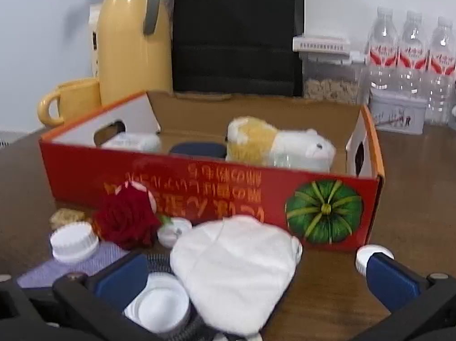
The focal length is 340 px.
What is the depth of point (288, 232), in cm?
26.7
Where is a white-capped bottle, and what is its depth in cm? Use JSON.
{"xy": [384, 38], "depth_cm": 60.3}
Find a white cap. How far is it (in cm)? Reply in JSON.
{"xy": [73, 241], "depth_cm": 22.7}
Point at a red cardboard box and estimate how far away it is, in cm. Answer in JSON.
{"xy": [329, 211], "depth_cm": 25.0}
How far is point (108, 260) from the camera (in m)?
0.232
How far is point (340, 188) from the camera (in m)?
0.239
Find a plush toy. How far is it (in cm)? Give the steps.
Location: (256, 142)
Edges: (227, 136), (334, 154)
Apparent size = √((334 − 227)² + (154 − 136)²) = 109 px
Actual size ≈ 11.8 cm
Distance = focal length × actual size / apparent size = 340 × 11.8 / 109 = 36.8 cm
